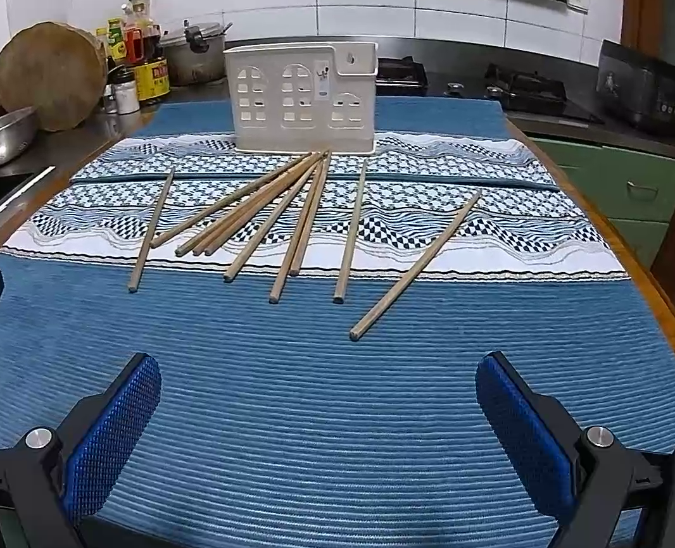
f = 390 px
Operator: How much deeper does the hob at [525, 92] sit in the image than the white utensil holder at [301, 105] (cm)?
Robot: 47.7 cm
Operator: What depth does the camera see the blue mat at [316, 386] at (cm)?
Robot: 22.5 cm
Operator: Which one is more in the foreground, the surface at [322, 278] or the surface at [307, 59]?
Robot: The surface at [322, 278]
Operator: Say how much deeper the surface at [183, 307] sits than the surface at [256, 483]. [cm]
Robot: 10.1 cm
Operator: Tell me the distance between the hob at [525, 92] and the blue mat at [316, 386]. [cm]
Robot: 106.0 cm
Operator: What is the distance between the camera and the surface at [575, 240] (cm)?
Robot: 33.6 cm
